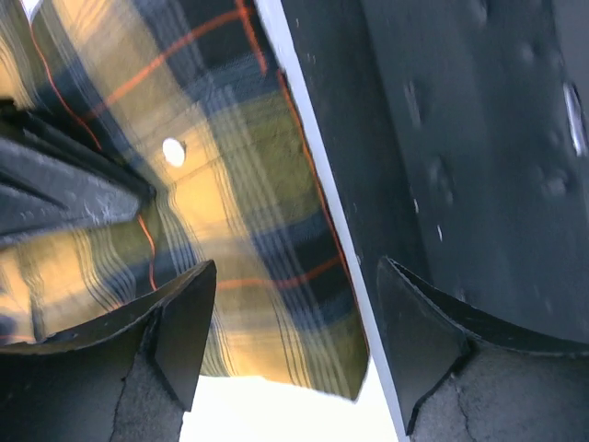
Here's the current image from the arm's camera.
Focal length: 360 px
| larger camera distance the spot at pixel (421, 137) or the plaid hem at pixel (276, 277) | the plaid hem at pixel (276, 277) |
| depth reading for the spot at pixel (163, 311) | 9.2 centimetres |
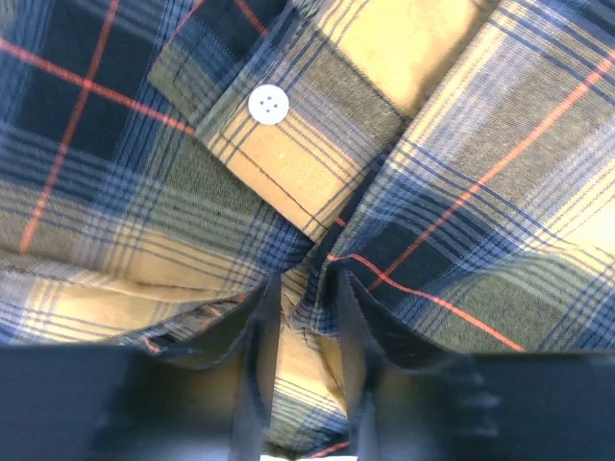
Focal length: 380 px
| larger camera distance the spot at pixel (420, 315) or the spot at pixel (354, 51) | the spot at pixel (420, 315) |
| depth reading for the spot at pixel (273, 259) | 15.0 centimetres |
